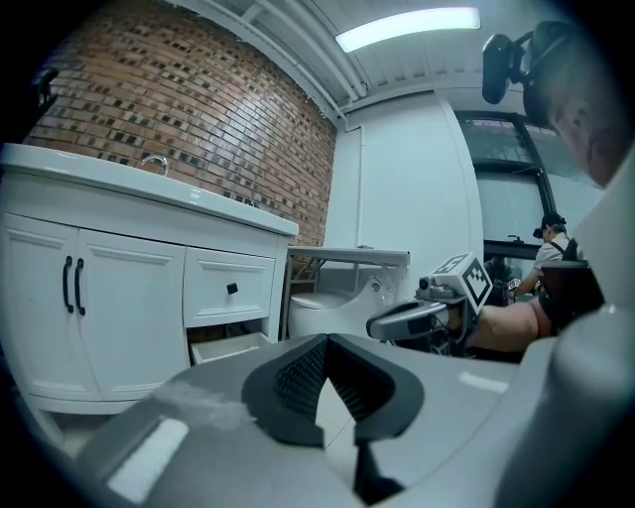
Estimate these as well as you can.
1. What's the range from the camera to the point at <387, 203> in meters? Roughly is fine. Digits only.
1.2
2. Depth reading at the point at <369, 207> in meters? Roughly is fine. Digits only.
1.3
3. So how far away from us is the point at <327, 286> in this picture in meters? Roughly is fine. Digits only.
1.4
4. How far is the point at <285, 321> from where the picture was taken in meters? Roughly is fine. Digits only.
0.9
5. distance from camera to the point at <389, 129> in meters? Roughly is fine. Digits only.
1.2
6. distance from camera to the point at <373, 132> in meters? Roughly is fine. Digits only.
1.4
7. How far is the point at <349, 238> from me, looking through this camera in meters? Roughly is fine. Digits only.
1.4
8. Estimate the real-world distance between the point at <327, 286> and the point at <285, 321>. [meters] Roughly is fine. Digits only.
0.6
